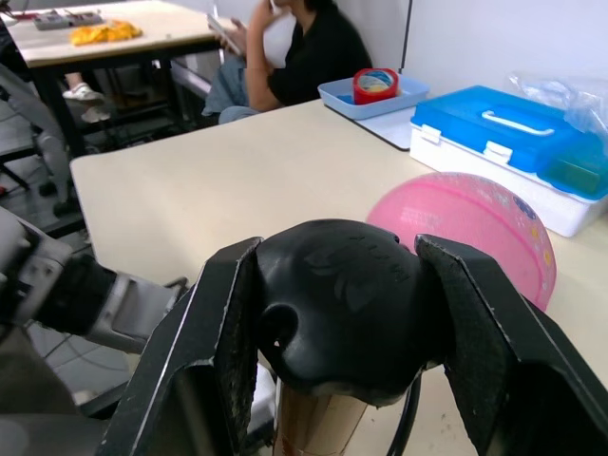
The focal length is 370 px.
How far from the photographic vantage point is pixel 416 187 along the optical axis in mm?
329

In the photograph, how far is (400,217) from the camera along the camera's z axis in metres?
0.314

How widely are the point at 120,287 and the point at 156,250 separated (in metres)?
0.207

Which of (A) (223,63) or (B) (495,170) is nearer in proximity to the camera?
(B) (495,170)

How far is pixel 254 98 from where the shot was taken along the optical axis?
1.249 meters

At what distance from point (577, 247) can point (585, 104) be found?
22.5 cm

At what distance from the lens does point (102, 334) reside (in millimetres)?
296

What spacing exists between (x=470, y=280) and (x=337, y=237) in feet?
0.098

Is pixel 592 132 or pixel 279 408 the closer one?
pixel 279 408

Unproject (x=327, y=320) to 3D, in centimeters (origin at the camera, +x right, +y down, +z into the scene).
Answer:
(0.4, 1.8, 7.1)

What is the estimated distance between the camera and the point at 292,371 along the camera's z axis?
0.069 meters

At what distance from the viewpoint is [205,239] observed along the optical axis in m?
0.519

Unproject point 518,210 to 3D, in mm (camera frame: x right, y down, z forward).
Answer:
(173, -14, 297)

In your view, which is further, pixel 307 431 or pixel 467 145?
pixel 467 145

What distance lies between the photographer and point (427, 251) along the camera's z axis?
3.51 inches

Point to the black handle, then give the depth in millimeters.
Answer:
(342, 295), 74 millimeters

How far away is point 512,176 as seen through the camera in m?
0.528

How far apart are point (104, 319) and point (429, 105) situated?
1.889 feet
